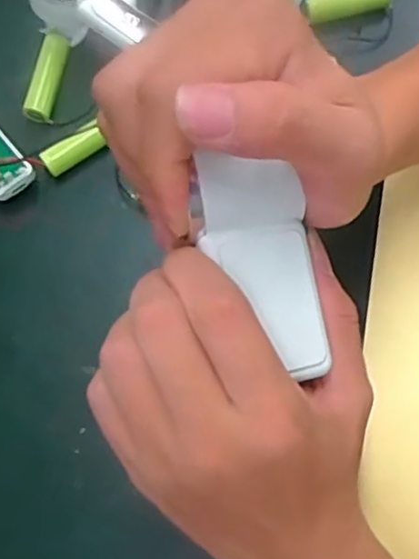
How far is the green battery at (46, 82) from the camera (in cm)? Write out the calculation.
Opposite edges: (58, 33), (34, 121)
Actual size ≈ 5.1 cm
Size in pixels = sqrt((58 - 34)^2 + (121 - 33)^2) = 91 px
Focal length ≈ 630 px
Distance from the camera = focal length * actual size / size in pixels = 630 * 5.1 / 91 = 35.3 cm
